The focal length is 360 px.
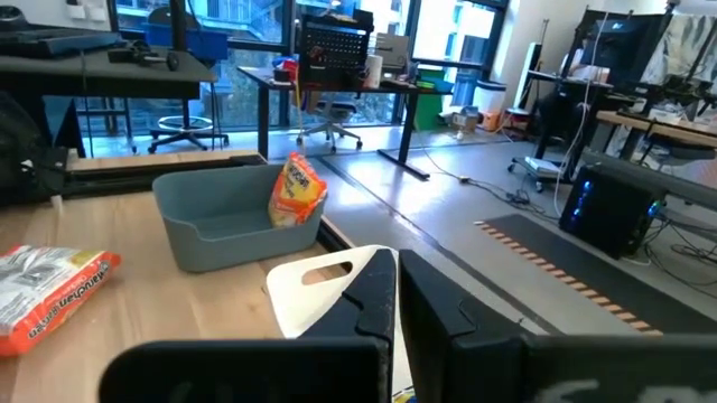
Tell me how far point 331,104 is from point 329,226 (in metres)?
3.125

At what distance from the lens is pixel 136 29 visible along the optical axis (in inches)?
110.06

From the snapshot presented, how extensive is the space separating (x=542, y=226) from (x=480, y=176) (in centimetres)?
94.6

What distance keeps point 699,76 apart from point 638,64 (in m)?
0.523

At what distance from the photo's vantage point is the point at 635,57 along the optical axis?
9.751 feet

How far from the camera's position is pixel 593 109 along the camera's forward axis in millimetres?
2892

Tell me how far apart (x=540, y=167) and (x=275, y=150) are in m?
2.503

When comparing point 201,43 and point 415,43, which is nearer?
point 201,43

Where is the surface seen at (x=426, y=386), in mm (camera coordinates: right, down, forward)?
(13, 39, 76)

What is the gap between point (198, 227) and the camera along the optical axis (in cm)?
51.1

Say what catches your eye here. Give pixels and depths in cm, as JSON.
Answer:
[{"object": "teal bin", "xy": [219, 224], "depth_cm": 52.7}, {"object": "orange packet", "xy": [297, 190], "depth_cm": 47.7}]

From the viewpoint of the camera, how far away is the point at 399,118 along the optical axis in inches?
183.50

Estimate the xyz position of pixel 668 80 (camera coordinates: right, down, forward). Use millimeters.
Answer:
(2119, -852, 2519)

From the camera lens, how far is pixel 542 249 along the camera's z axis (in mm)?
2351

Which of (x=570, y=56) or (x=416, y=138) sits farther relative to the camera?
(x=416, y=138)

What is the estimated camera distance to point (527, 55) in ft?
16.423

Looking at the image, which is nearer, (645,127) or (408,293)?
(408,293)

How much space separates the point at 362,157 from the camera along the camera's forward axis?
354.8cm
